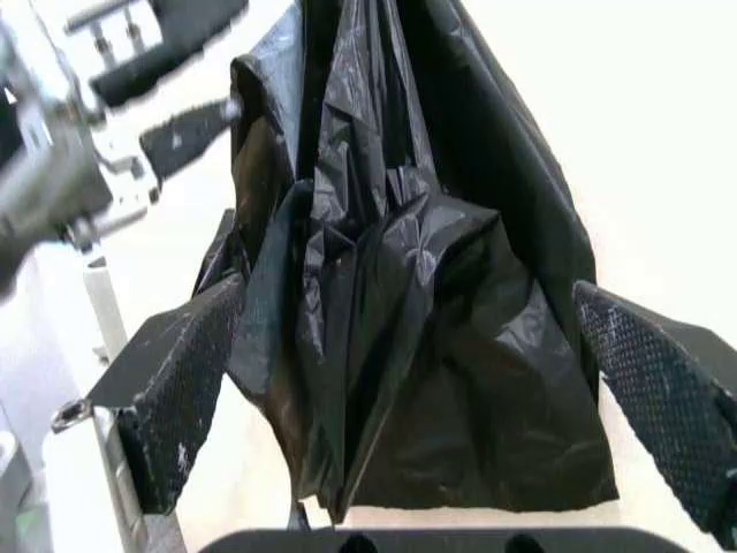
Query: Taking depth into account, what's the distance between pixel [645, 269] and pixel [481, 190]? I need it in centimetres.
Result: ~14.5 cm
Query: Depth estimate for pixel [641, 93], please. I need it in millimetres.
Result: I'd estimate 281 mm.
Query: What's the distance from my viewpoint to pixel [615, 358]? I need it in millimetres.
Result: Approximately 99 mm.
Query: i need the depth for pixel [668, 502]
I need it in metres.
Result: Roughly 0.340 m.
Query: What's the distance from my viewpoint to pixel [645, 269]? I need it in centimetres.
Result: It's about 30.6 cm away.
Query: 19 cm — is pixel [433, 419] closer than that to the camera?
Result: no
